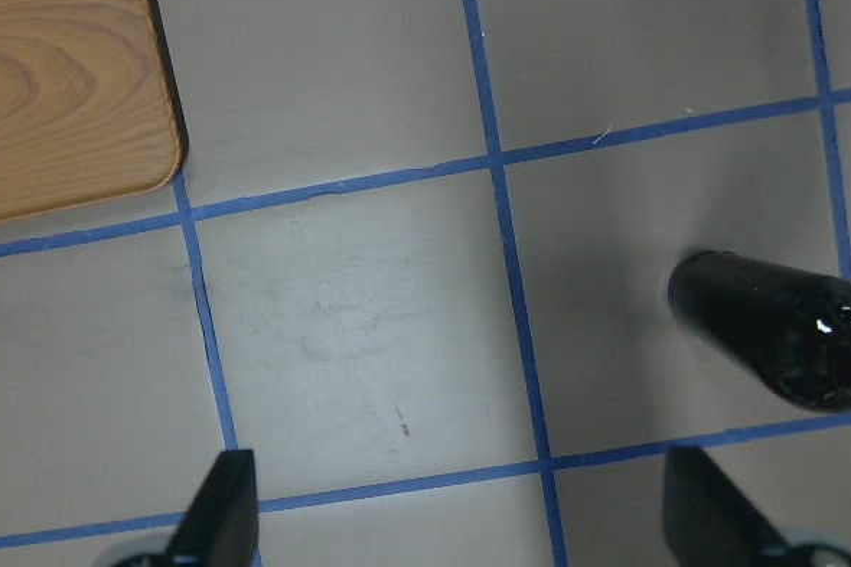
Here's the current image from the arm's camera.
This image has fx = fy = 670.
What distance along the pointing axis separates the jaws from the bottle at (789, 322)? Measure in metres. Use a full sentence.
Only counting the approach direction, the bottle at (789, 322) is forward of the fingertip plane by 0.181 metres.
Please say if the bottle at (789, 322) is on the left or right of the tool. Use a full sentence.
Measured against the claw, the bottle at (789, 322) lies right.
